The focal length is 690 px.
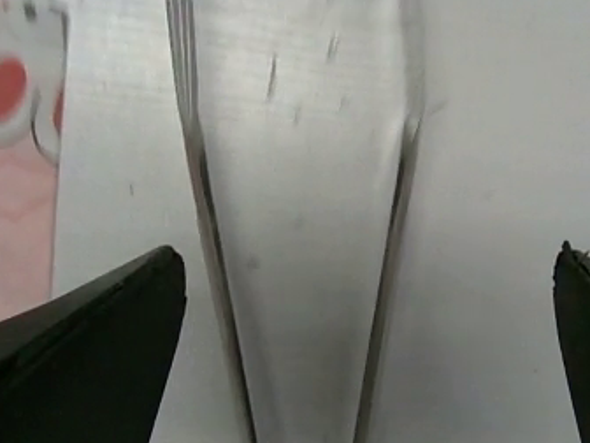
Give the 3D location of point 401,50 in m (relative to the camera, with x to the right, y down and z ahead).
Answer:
(0.041, -0.066, 0.258)

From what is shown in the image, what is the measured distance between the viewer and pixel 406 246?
26.6cm

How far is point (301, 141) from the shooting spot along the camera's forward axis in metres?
0.261

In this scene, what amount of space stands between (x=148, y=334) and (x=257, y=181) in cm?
13.3

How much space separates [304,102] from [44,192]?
0.099 meters

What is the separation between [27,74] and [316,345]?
0.472 ft

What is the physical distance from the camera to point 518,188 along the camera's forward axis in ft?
0.867

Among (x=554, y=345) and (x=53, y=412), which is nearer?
(x=53, y=412)

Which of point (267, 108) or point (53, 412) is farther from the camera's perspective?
point (267, 108)

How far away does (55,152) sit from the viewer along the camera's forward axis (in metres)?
0.260

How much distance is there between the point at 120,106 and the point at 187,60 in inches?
1.14

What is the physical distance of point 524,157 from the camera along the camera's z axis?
10.36 inches

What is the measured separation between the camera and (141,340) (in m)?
0.132

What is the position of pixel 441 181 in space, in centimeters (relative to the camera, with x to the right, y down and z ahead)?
(5.7, -1.5, 26.4)

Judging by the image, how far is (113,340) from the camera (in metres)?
0.120

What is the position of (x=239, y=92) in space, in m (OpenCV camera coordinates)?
(-0.020, -0.048, 0.259)

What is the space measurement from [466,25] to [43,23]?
15.5 centimetres

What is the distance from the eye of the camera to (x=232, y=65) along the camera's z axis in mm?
258

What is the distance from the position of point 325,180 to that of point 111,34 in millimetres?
93

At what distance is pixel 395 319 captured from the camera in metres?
0.269

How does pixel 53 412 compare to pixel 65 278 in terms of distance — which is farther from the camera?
pixel 65 278
